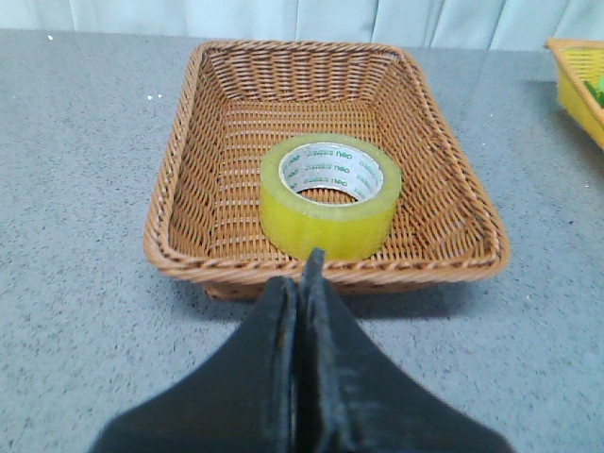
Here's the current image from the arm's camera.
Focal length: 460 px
**Question:** Is it the case that pixel <371, 85> is closer to the camera than the brown wicker basket near <180, 189>?
**Answer:** nope

**Question:** Given pixel <256, 365> and pixel <529, 26>, return the one closer to the camera.
**Answer:** pixel <256, 365>

**Question:** Which is closest to the camera between pixel <66, 22> and pixel <304, 210>?
**Answer:** pixel <304, 210>

**Question:** Tell me the distance from the camera to pixel <26, 21>.
**Answer:** roughly 65.7cm

**Question:** Between pixel <361, 21> and the brown wicker basket near <180, 189>, how far is it?
**Answer:** roughly 46.0cm

